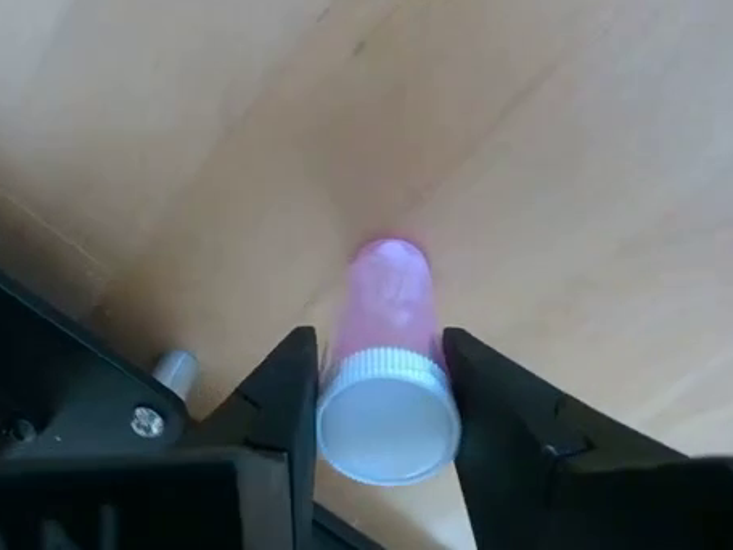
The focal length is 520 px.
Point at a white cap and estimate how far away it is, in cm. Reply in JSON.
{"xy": [388, 422], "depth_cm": 8.4}
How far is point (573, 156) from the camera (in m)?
0.128
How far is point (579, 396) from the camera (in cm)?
16.1
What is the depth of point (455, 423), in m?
0.082
